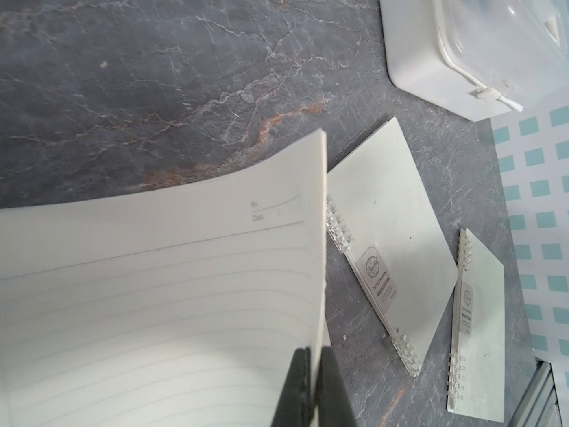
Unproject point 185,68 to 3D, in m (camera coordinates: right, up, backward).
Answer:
(-0.063, 0.089, -0.186)

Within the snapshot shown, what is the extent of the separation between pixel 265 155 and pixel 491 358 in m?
0.403

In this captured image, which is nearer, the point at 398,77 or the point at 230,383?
the point at 230,383

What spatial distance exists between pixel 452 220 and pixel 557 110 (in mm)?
357

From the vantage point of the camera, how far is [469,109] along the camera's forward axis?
37.8 cm

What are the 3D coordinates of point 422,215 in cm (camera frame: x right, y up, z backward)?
(16.5, -0.2, -30.9)

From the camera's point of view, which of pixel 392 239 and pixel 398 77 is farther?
pixel 398 77

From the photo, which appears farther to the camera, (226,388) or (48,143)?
(226,388)

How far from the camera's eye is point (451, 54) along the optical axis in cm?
25.4

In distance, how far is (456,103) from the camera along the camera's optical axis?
35.7 centimetres

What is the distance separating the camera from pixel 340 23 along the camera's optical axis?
0.279 m

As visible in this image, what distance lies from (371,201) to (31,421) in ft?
0.832

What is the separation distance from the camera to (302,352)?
0.089 meters

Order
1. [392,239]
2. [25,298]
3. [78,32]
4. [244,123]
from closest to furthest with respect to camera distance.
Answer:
1. [25,298]
2. [78,32]
3. [244,123]
4. [392,239]

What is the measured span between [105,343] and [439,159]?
15.52 inches

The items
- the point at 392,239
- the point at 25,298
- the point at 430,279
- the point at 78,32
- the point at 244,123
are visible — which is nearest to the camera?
the point at 25,298

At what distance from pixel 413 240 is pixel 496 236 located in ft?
0.870

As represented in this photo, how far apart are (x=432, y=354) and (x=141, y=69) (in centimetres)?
36.3

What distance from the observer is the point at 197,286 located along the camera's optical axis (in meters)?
0.166

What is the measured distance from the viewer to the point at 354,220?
243mm

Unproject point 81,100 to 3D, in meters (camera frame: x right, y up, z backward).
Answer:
(-0.105, 0.056, -0.154)

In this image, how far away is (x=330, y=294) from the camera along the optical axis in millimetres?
226

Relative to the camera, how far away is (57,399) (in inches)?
5.38
